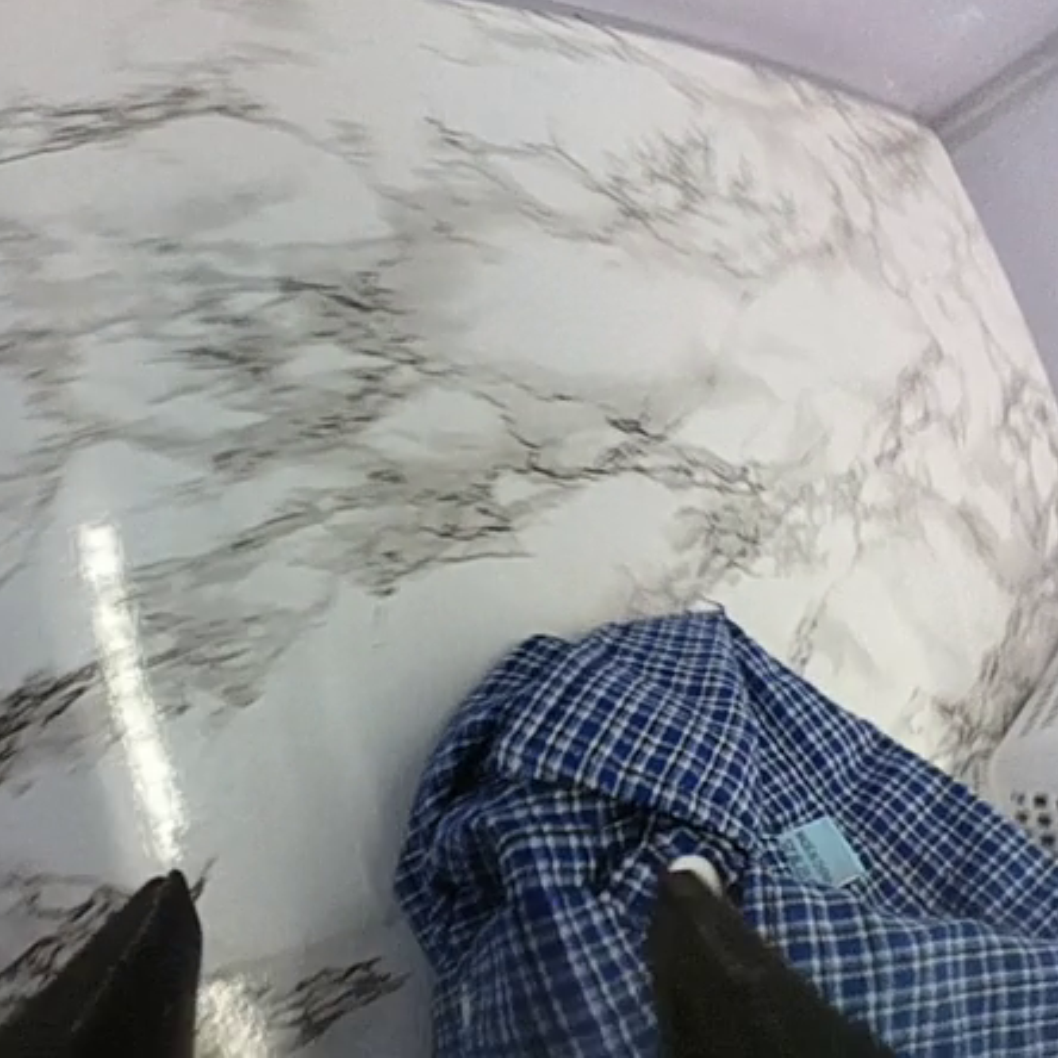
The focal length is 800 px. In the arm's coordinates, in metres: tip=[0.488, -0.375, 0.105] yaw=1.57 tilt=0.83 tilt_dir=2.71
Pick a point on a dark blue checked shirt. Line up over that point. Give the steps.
Dark blue checked shirt: at (635, 747)
Where the gripper would land: (258, 839)
Gap right in the picture ~ 0.080 m
Gap up in the picture ~ 0.020 m
Picture right, in the arm's axes = (cos(yaw), sin(yaw)) = (cos(1.57), sin(1.57)) = (0.001, 1.000)
Picture up, in the arm's axes = (-sin(yaw), cos(yaw)) = (-1.000, 0.001)
Move = gap right * picture right + gap up * picture up = 0.080 * (0.001, 1.000) + 0.020 * (-1.000, 0.001) = (-0.020, 0.080) m
Goal = tip + move = (0.488, -0.375) + (-0.020, 0.080) = (0.468, -0.295) m
Distance to move = sqrt((-0.020)**2 + 0.080**2) = 0.082 m
Lined up to begin with (within 0.02 m)? 0.082 >= 0.02, so no
